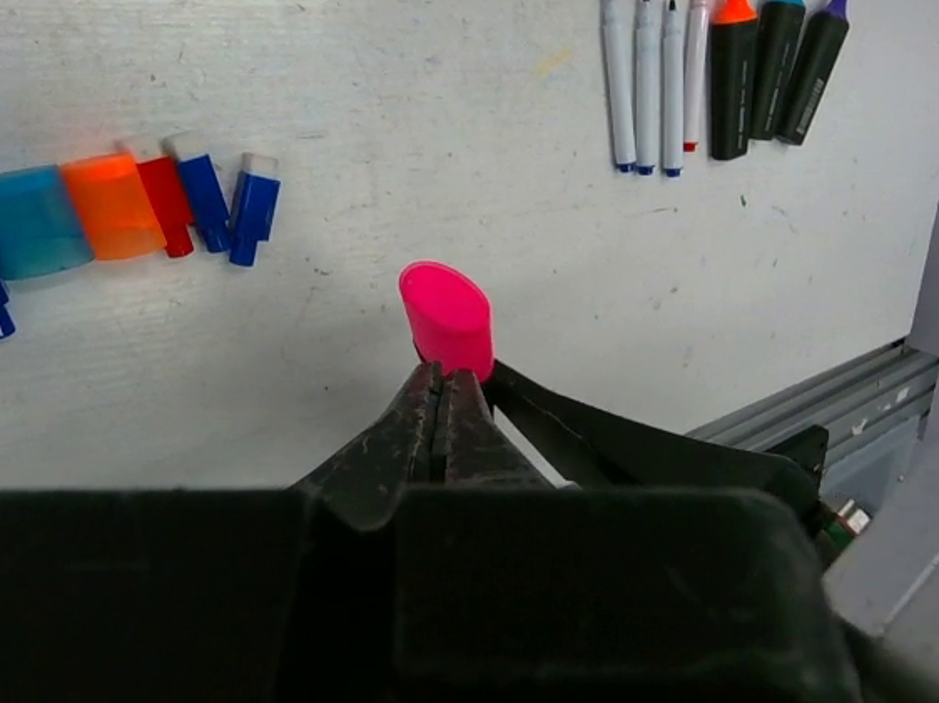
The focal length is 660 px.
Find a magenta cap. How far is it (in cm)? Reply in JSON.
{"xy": [446, 309], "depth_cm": 15.9}
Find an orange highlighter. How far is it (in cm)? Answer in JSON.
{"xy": [734, 30], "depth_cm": 33.7}
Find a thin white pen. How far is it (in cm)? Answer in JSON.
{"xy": [619, 44], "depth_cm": 30.8}
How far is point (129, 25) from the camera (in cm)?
20.5
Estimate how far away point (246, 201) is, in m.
0.228
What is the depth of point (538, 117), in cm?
30.2
